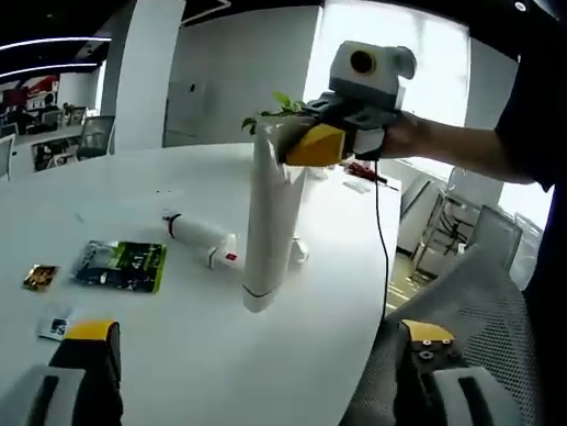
Give me the depth of the green packet seen at (120, 266). Roughly is fine.
About 29 centimetres.
How far back is the small white bottle seen at (200, 232) relative to pixel (283, 260), as seen by the camera? Roughly is fine.
About 17 centimetres.
Need depth of the tall white tube seen at (268, 226) from the camera. Roughly is fine.
About 17 centimetres.
Give the depth of the white round table seen at (213, 374) relative to the camera. Roughly is fine.
About 19 centimetres.
depth from camera for pixel (371, 112)
Roughly is fine.
About 19 centimetres.
How far from the small white bottle seen at (200, 232) is pixel (283, 260)? Roughly is fine.
About 23 centimetres.
Which is nearer to us in this shot, pixel (353, 286) or pixel (382, 90)?
Pixel (382, 90).
